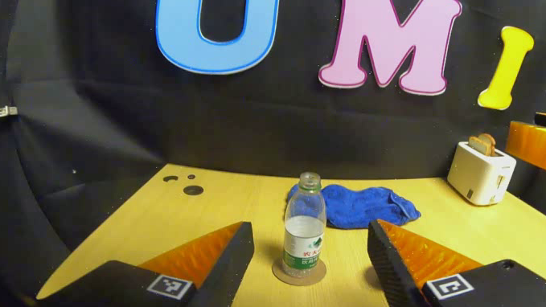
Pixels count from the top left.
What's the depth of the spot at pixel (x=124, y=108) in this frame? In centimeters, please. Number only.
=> 62.5
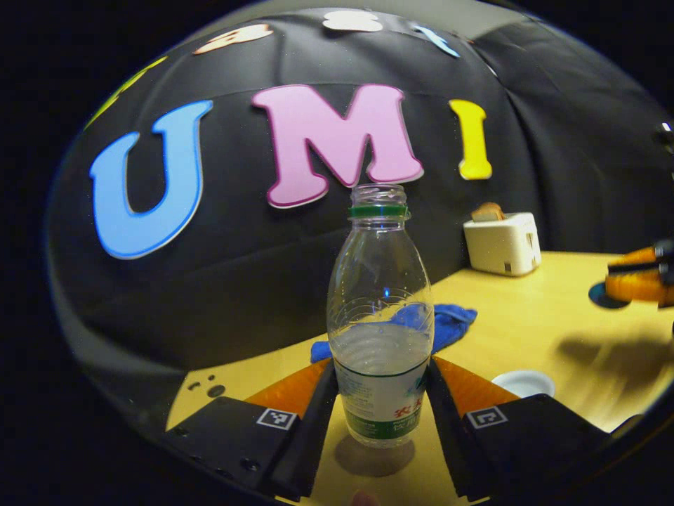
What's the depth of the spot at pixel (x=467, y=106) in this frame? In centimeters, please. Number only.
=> 48.5
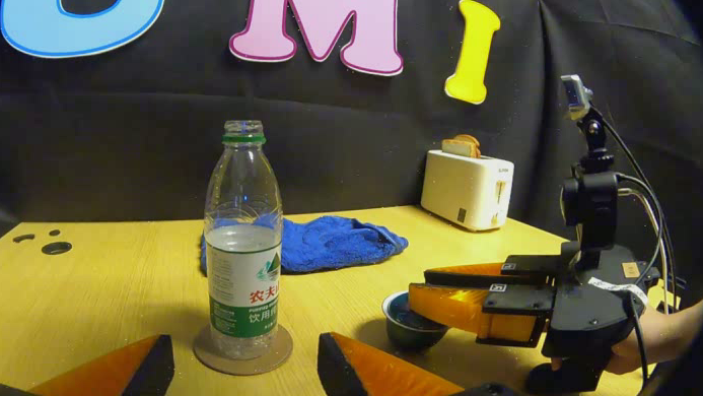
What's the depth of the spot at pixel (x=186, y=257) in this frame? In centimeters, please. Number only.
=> 43.2
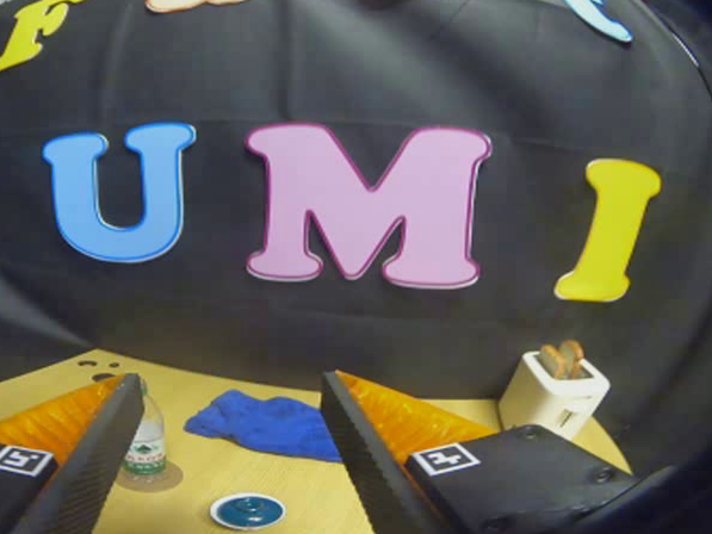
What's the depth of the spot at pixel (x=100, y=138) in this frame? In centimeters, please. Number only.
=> 59.9
